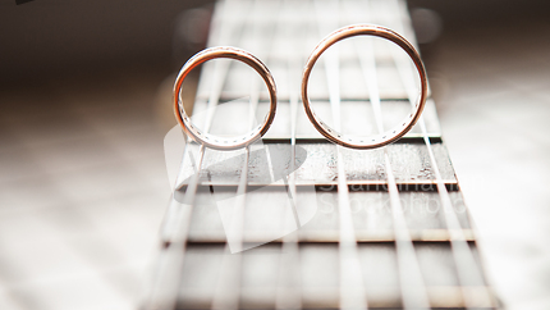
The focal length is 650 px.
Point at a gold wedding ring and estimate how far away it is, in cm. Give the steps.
Pixel: (365, 138)
Edge pixels: (363, 24), (366, 149)
Span in the image = sqrt((366 - 363)^2 + (149 - 24)^2) = 125 px
Physical span ≈ 2.1 cm
Distance from the camera = focal length * physical span / span in the image = 650 * 2.1 / 125 = 10.9 cm
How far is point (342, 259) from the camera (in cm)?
9.4
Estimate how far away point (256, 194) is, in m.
0.104
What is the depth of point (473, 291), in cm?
8.9
